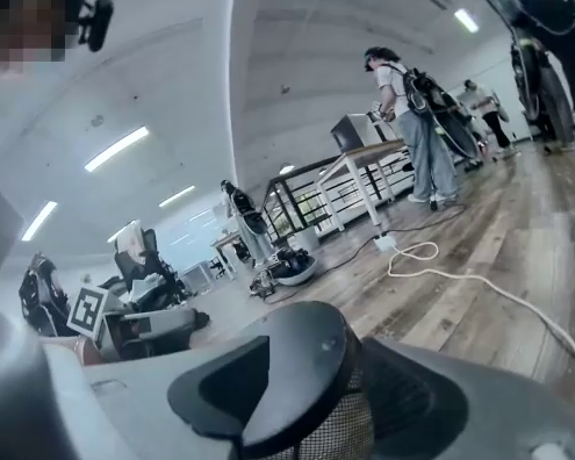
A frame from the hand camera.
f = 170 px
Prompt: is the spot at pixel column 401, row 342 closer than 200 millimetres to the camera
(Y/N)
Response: N

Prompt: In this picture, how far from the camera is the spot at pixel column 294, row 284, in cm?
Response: roughly 110.9 centimetres

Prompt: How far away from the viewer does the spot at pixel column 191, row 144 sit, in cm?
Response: roughly 454.4 centimetres

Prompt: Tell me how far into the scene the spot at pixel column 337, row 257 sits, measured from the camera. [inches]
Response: roughly 50.4 inches

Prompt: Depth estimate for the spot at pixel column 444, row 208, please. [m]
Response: roughly 1.022 metres

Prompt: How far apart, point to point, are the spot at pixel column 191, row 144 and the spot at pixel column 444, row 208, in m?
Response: roughly 5.687 metres

